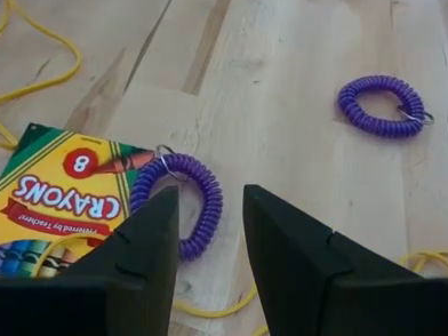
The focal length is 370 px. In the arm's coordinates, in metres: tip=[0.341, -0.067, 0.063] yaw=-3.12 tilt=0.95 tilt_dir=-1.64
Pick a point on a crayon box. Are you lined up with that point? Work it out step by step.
Crayon box: pixel (57, 205)
Where the gripper would land if lowered vertically: (181, 268)
Gap right in the image ≈ -0.059 m
Gap up in the image ≈ 0.024 m
Image right, in the arm's axes = (cos(yaw), sin(yaw)) = (cos(-3.12), sin(-3.12)) = (-1.000, -0.022)
Image up, in the arm's axes = (-sin(yaw), cos(yaw)) = (0.022, -1.000)
Move = gap right × image right + gap up × image up = -0.059 × (-1.000, -0.022) + 0.024 × (0.022, -1.000) = (0.060, -0.023) m
Goal = tip + move = (0.341, -0.067) + (0.060, -0.023) = (0.401, -0.090) m
Distance to move = √(0.060² + (-0.023)²) = 0.064 m
Lined up (within 0.02 m)? 0.064 ≥ 0.02, so no
